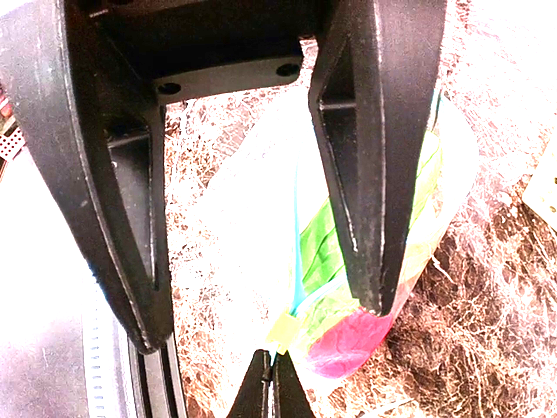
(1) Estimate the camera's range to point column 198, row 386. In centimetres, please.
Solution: roughly 21.9 cm
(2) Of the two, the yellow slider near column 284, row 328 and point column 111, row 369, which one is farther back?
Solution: point column 111, row 369
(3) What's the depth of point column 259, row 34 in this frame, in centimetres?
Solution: roughly 7.9 cm
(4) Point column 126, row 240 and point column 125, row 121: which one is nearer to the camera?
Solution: point column 126, row 240
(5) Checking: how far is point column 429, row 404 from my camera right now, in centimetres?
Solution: roughly 16.5 cm
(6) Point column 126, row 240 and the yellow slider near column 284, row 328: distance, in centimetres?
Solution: roughly 5.5 cm
